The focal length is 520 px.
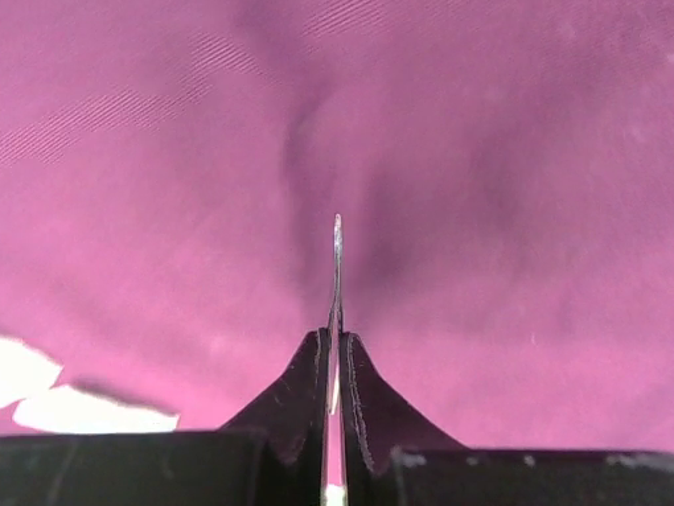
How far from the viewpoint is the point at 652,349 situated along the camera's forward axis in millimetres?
164

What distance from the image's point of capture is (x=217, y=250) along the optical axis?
0.151 meters

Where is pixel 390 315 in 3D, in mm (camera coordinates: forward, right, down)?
(165, 17, 20)

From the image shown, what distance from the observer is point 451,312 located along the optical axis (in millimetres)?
161

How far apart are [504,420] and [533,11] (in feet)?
0.540

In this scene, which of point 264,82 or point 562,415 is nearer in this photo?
point 264,82

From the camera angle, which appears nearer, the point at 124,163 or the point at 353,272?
the point at 124,163

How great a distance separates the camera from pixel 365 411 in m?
0.088

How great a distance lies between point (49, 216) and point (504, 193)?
123 mm

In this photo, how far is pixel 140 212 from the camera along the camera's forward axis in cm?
14.2

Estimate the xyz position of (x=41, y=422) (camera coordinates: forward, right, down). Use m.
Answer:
(0.258, -0.150, 0.086)

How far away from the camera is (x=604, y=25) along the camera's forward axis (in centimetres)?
9.5

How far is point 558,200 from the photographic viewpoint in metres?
0.125

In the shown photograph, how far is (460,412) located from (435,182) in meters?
0.120

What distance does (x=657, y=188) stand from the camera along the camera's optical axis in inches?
4.70

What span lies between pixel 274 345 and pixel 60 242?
3.00 inches

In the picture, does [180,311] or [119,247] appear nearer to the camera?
[119,247]

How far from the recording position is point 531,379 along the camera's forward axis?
0.185 metres

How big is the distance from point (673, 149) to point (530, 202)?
31mm

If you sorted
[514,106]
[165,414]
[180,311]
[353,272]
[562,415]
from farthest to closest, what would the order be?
[165,414]
[562,415]
[180,311]
[353,272]
[514,106]

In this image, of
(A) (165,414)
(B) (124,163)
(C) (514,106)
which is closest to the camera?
(C) (514,106)

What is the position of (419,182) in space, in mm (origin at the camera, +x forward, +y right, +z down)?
(126, 20, -17)

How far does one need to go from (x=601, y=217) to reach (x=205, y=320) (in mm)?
125
